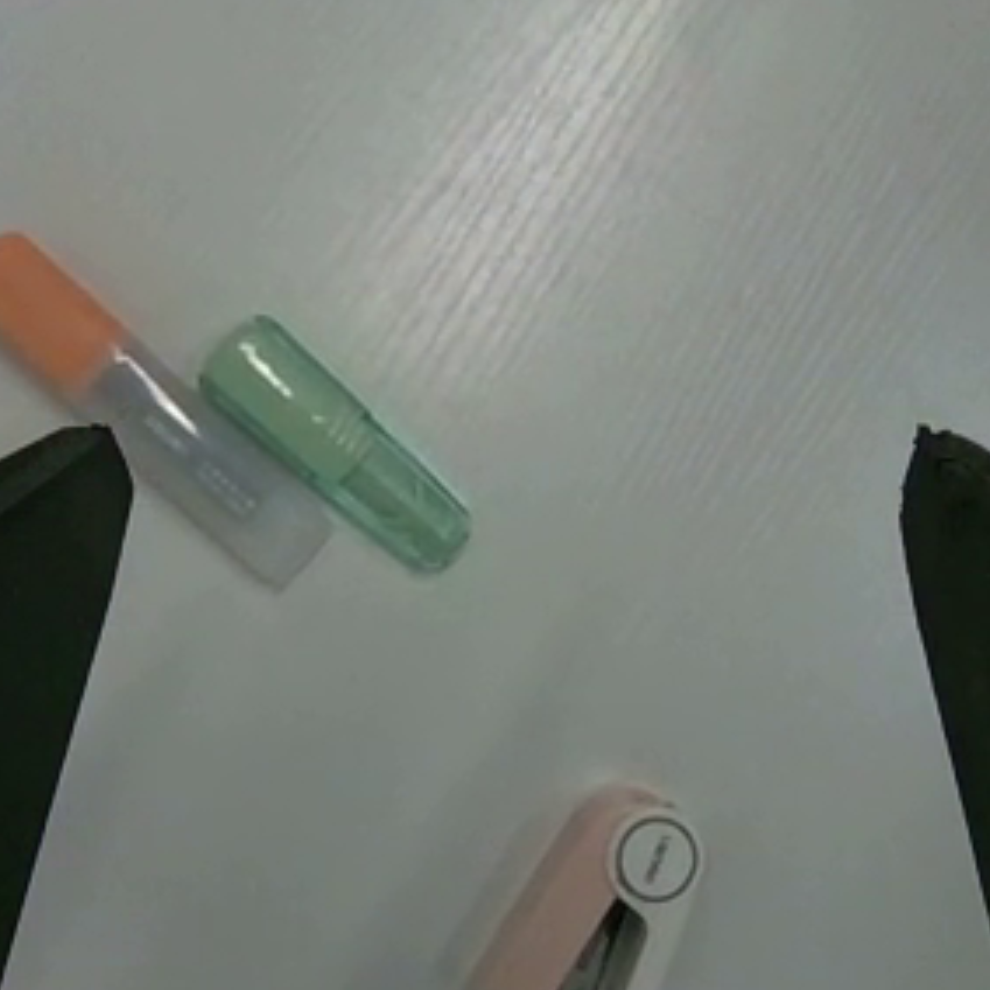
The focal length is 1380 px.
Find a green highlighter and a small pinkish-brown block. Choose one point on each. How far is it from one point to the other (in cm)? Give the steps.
Green highlighter: pixel (337, 446), depth ≈ 36.6 cm
Small pinkish-brown block: pixel (599, 911), depth ≈ 34.6 cm
Offset across the image ≈ 13.5 cm
Depth offset = 36.6 - 34.6 = 2.0 cm
Distance = √(offset across the image² + depth offset²) = √(13.5² + 2.0²) = 13.6 cm
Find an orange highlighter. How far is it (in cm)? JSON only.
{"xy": [127, 393], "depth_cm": 36.3}
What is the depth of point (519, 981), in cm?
34.6
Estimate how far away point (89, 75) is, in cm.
38.2
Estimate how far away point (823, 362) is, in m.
0.399
